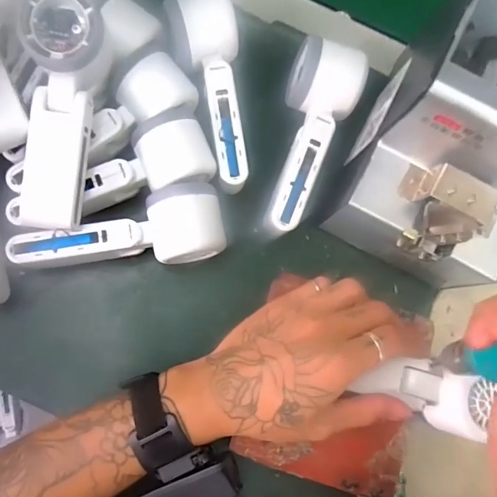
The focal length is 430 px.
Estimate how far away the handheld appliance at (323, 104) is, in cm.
36.1
